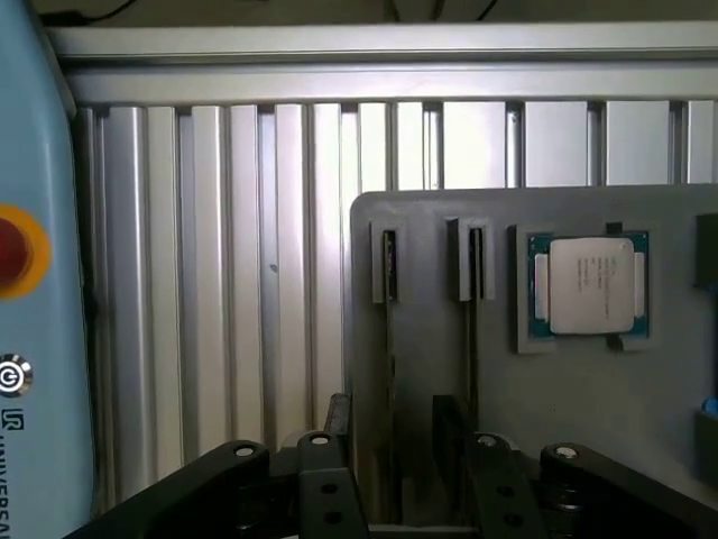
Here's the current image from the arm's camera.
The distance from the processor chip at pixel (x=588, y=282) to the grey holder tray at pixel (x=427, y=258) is 7.0cm.
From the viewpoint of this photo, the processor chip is 19.2cm away.
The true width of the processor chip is 3.8cm.
